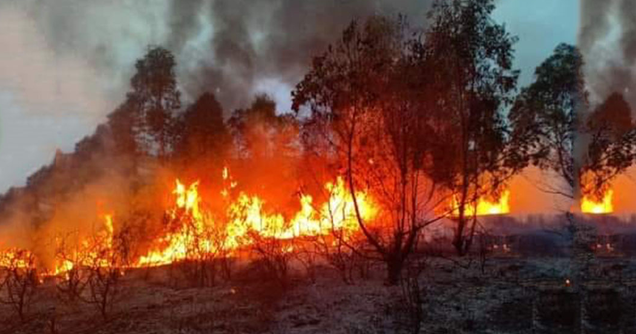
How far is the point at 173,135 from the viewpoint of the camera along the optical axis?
3823 centimetres

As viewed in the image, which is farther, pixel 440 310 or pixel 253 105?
pixel 253 105

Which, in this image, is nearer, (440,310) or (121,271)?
(440,310)

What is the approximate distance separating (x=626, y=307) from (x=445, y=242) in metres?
10.5

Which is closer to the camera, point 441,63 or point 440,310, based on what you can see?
point 440,310

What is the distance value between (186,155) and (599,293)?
96.1 ft

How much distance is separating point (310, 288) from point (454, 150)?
8239 mm

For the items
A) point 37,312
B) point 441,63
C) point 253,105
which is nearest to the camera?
point 37,312

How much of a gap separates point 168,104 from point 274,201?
41.8 ft

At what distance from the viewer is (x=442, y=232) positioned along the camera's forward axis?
25.4 meters

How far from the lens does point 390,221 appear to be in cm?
1984

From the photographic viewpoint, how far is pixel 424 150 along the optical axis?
1516cm

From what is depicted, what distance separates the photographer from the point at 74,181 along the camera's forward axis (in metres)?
37.5

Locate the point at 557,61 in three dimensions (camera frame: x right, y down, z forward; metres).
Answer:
(11.12, -4.90, 27.36)

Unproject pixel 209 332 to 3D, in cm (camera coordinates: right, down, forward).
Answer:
(-206, 315, 1111)

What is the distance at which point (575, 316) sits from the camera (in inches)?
430

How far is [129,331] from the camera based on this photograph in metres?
11.7

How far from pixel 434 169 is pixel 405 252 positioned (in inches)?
211

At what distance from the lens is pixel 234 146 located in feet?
125

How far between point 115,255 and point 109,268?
0.62m

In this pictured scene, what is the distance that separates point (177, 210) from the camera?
22706 mm

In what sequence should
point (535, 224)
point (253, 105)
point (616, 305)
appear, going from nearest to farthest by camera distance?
point (616, 305) → point (535, 224) → point (253, 105)

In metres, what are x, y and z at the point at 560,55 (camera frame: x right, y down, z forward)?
(11.23, -5.14, 27.29)
